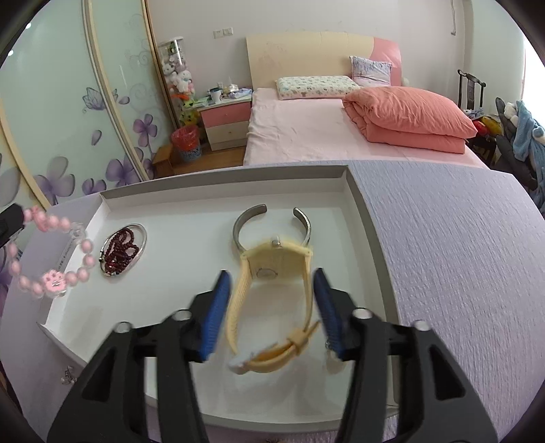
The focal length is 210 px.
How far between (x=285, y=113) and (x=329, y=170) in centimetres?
115.7

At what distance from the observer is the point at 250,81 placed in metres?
1.653

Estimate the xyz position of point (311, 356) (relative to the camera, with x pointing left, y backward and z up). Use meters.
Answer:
(-0.025, -0.114, -0.087)

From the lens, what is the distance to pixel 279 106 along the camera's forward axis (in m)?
1.271

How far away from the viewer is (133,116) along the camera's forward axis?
3.924 ft

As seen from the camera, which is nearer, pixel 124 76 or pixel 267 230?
pixel 267 230

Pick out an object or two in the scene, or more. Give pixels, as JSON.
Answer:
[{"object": "lilac table", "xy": [460, 255]}]

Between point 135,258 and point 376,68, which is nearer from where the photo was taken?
point 135,258

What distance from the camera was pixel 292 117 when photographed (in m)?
1.131

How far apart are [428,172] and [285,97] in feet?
4.611

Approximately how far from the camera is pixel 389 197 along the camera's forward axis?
0.205 m

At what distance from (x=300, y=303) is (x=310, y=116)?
121.1cm

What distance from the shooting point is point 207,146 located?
6.139 feet

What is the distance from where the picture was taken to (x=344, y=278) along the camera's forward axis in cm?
14.9

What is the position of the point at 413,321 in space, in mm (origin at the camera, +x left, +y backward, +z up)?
(-105, -117, -74)

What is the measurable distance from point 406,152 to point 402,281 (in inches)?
36.25

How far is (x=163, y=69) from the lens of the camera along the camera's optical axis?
131.8 centimetres

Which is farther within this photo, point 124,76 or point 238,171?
point 124,76
